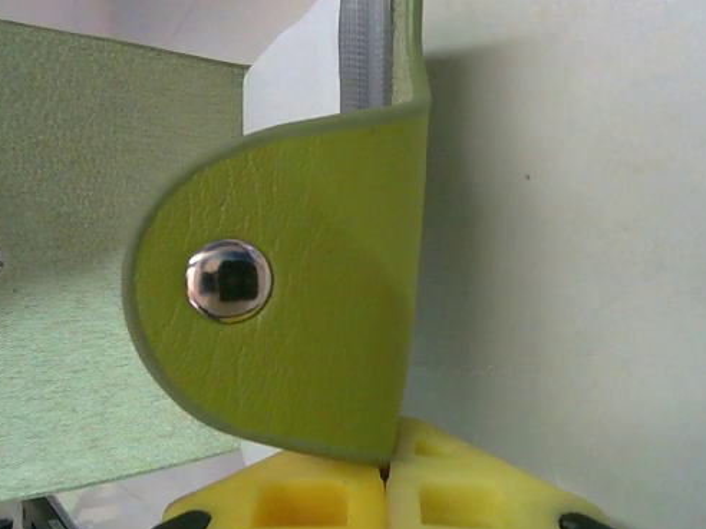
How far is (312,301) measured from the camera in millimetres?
70

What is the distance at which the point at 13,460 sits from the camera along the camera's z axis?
11.5 centimetres

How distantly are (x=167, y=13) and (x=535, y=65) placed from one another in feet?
0.57

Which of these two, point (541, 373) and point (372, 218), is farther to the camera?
point (541, 373)

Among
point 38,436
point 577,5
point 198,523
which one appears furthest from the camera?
point 38,436

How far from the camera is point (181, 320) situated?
6.5cm

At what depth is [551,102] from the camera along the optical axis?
92mm

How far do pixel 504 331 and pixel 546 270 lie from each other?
0.047 feet

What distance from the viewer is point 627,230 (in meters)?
0.08

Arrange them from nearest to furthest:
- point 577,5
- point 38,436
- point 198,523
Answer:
point 198,523 < point 577,5 < point 38,436

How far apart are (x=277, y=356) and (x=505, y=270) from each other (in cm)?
4.9

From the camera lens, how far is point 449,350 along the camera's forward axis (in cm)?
11.1

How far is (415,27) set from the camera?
0.279 feet

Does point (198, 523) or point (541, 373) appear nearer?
point (198, 523)

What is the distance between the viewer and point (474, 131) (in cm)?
10.4

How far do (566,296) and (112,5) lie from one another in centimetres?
26.5

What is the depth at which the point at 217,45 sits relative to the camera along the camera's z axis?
185 millimetres

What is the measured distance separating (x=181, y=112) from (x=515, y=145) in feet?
0.26

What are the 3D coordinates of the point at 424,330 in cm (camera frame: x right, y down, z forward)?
(1.5, 1.4, 11.6)

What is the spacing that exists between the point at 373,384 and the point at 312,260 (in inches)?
0.72

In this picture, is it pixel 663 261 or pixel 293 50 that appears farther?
pixel 293 50

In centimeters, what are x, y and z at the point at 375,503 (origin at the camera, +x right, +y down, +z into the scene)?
(0.3, 2.8, 6.7)

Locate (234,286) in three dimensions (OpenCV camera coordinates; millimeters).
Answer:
(-14, 2, 67)
